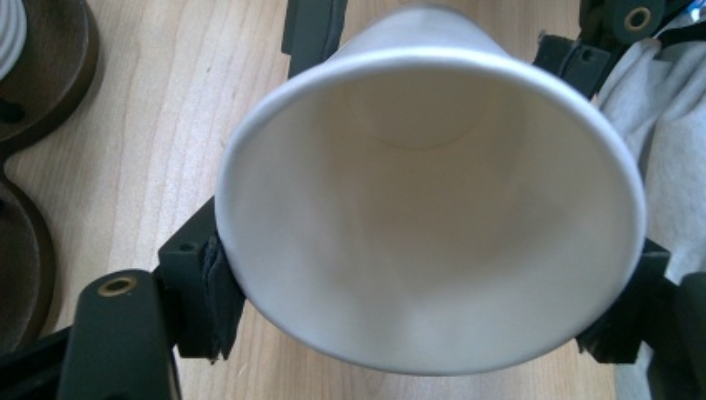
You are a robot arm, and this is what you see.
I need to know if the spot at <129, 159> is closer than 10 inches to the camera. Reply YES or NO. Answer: YES.
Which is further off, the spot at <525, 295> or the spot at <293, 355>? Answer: The spot at <293, 355>.
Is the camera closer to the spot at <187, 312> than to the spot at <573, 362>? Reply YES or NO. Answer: YES.
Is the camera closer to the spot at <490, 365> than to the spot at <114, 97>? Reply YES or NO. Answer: YES.
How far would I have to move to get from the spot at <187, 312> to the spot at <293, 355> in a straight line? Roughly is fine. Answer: Around 4 inches.
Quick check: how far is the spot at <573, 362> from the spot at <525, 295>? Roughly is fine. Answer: Around 5 inches.
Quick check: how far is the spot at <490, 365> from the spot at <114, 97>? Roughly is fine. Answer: Around 7 inches.
